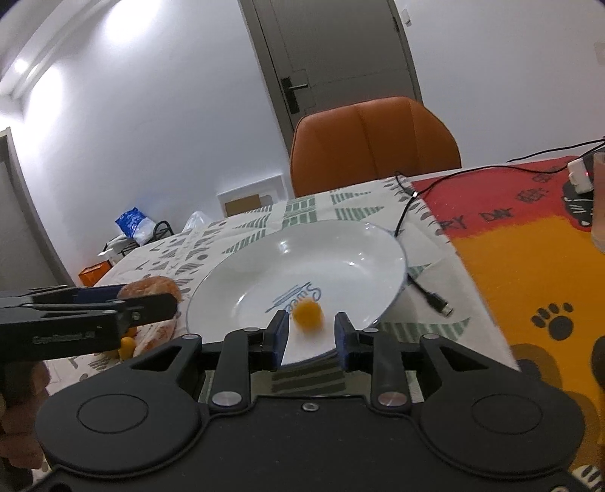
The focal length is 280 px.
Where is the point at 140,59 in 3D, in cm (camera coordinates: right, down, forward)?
(-115.8, -129.8, 132.8)

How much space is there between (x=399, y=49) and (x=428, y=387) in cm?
182.0

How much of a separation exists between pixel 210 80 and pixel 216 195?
2.544 ft

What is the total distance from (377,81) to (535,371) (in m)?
1.698

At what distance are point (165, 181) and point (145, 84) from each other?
0.726 metres

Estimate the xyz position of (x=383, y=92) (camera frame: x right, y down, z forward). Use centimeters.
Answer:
(42.9, -93.5, 145.4)

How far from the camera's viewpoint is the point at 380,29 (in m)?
1.260

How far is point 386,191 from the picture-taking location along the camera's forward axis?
45.2 cm

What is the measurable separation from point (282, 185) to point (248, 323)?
1.560 meters

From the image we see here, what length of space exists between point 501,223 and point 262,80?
1.597m

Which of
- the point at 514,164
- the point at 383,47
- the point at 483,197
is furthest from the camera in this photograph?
the point at 383,47

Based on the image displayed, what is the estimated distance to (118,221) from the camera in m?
1.663

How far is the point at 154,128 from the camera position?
158.1 centimetres

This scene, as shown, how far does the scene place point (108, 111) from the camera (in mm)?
1489

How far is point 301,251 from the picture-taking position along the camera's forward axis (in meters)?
0.322

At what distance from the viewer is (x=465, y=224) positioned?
31.9 centimetres

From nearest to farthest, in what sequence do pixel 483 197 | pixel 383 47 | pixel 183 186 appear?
pixel 483 197
pixel 383 47
pixel 183 186

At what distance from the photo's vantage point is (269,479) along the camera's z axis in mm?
35

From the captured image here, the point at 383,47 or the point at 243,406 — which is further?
the point at 383,47

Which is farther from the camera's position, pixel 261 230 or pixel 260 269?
pixel 261 230

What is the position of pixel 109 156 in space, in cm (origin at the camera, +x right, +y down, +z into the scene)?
(-152.7, -70.7, 165.8)

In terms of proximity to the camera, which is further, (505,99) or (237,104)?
(237,104)

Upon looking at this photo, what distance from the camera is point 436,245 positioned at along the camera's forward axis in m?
0.271
